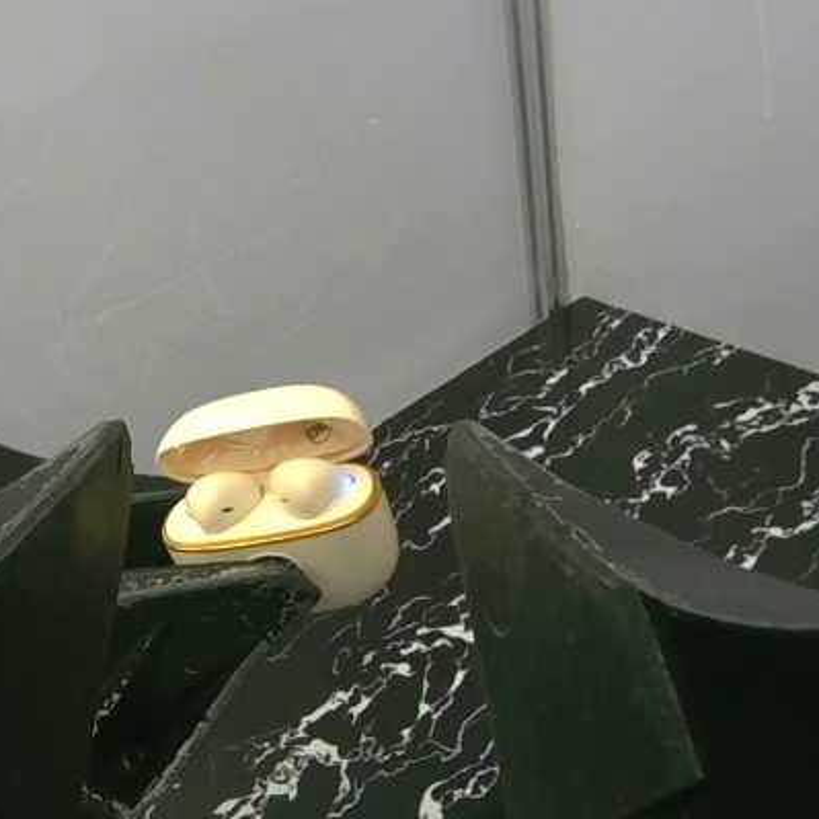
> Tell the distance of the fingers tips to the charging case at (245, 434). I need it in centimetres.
3.7cm
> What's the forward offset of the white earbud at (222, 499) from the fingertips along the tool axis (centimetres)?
0.8cm
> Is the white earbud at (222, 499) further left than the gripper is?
yes
